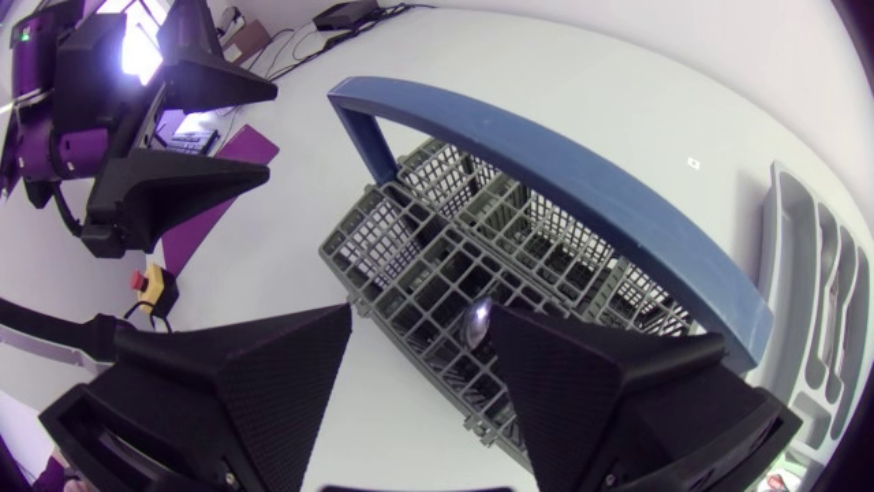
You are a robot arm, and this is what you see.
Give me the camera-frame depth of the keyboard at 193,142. Approx. 70.5 centimeters
